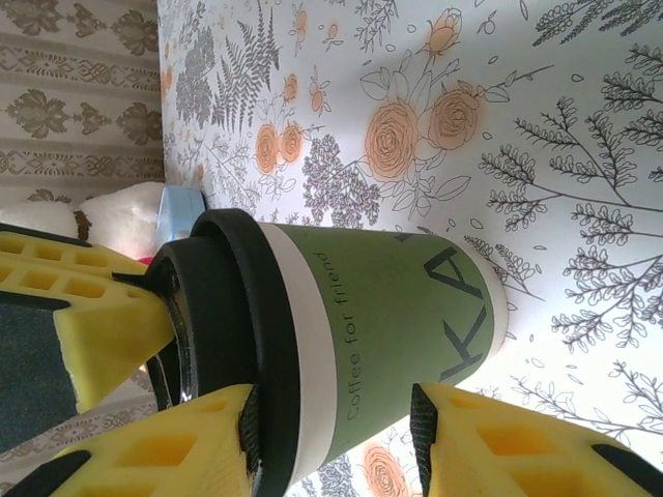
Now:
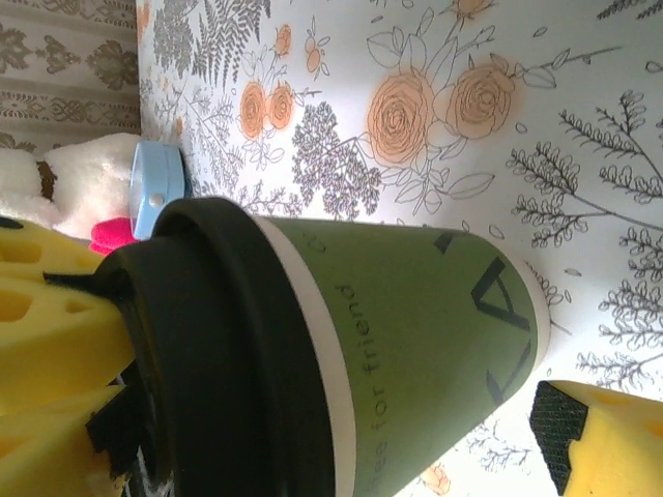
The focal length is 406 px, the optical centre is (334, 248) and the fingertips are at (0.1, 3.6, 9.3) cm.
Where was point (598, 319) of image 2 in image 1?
[563, 284]
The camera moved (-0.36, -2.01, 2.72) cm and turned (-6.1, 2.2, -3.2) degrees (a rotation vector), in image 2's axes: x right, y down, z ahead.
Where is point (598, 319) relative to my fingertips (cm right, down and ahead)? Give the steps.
Same point in image 1: (563, 284)
Lens distortion: small
With the camera's turn undone = (563, 284) rotated by (6.1, -2.2, 3.2) degrees = (541, 252)
Parallax in y = 252 − 319 = -67 px
Pixels from centre = 252 − 248 = 4 px
Depth = (focal length × move down − pixels from centre × move ahead) ÷ parallax = (406 × (-2.01) − 4 × 2.72) ÷ (-67) = (-816.06 − 10.88) ÷ (-67) = -826.94 ÷ (-67) = 12.3 cm
Right of the camera = (x − centre x) × depth ÷ focal length = (598 − 334) × 12.3 ÷ 406 = 8.0 cm
Down from the camera = (y − centre y) × depth ÷ focal length = (319 − 248) × 12.3 ÷ 406 = 2.2 cm
From the fingertips = (right, down, depth) − fingertips = (8.0, 2.2, 12.3) − (0.1, 3.6, 9.3) = (7.9, -1.4, 3.0) cm
Would the fingertips close on that exact spot? no
